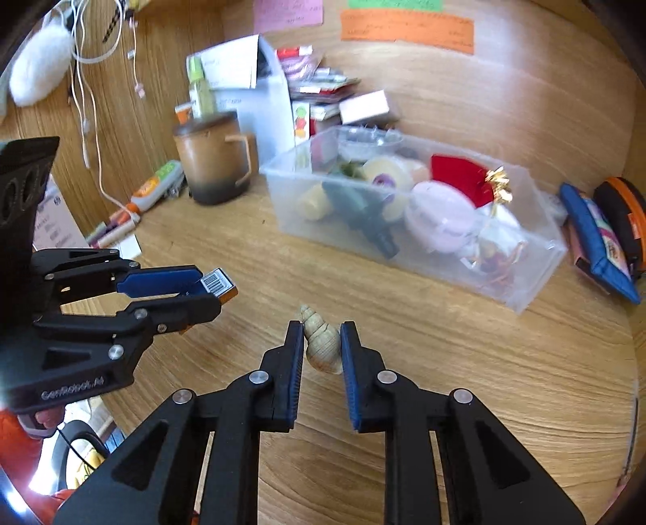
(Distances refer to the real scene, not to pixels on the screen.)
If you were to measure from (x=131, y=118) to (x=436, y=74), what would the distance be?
1.590 ft

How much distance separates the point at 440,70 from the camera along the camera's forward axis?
250 millimetres

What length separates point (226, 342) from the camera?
0.170 metres

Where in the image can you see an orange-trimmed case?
[623, 218]

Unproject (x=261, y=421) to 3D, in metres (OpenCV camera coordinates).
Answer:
(-0.018, 0.047, 0.065)

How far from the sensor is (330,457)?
11.2cm

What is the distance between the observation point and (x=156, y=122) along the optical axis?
1.016 feet

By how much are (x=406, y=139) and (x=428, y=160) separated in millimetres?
37

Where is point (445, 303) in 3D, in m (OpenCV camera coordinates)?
(0.102, 0.029, 0.183)

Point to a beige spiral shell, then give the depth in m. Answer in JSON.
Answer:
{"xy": [321, 343], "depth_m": 0.114}

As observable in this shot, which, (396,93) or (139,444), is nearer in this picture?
(139,444)

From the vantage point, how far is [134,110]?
26.1 cm

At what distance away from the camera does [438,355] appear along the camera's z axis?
0.153 m

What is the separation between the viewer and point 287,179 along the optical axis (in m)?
0.200

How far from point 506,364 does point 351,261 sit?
160 mm

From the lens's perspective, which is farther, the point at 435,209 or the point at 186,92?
the point at 186,92

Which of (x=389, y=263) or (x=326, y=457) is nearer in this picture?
(x=326, y=457)

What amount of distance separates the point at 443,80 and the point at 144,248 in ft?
1.574

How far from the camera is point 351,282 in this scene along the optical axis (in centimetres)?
20.5

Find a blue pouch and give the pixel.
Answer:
(597, 241)
